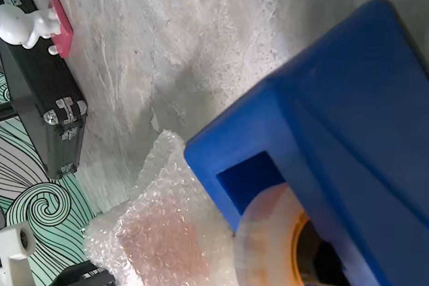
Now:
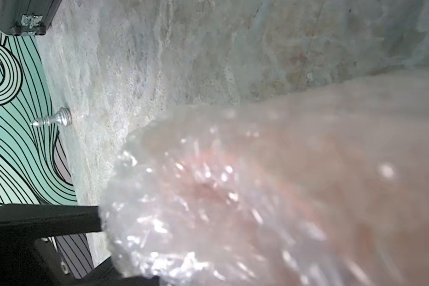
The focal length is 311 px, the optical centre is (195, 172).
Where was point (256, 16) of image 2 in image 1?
[151, 156]
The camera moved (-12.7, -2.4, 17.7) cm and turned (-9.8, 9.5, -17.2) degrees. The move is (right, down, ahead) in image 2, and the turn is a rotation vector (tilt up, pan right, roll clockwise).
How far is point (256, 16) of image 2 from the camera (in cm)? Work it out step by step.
In image 1: (151, 156)
Lens distortion: small, but non-square pixels can throw off triangulation
Estimated depth ≈ 16.8 cm
